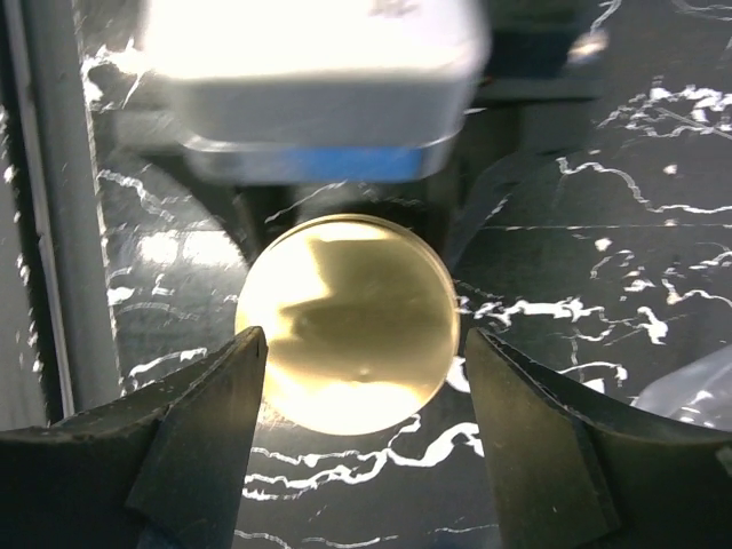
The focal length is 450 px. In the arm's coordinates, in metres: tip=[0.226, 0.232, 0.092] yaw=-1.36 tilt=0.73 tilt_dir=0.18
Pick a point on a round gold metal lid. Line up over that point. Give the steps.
Round gold metal lid: at (349, 294)
Going straight down, the gripper lands at: (364, 328)
Offset right in the picture ≈ -0.006 m
Offset up in the picture ≈ 0.012 m
Picture right, in the arm's axes = (cos(yaw), sin(yaw)) = (cos(-1.36), sin(-1.36)) = (0.209, -0.978)
Picture up, in the arm's axes = (-sin(yaw), cos(yaw)) = (0.978, 0.209)
Move = offset right × picture right + offset up × picture up = -0.006 × (0.209, -0.978) + 0.012 × (0.978, 0.209) = (0.010, 0.008) m
New position = tip + move = (0.226, 0.232) + (0.010, 0.008) = (0.236, 0.240) m
Length of the move = √(0.010² + 0.008²) = 0.013 m
Lined up before the move (within 0.02 m)? 0.013 < 0.02, so yes
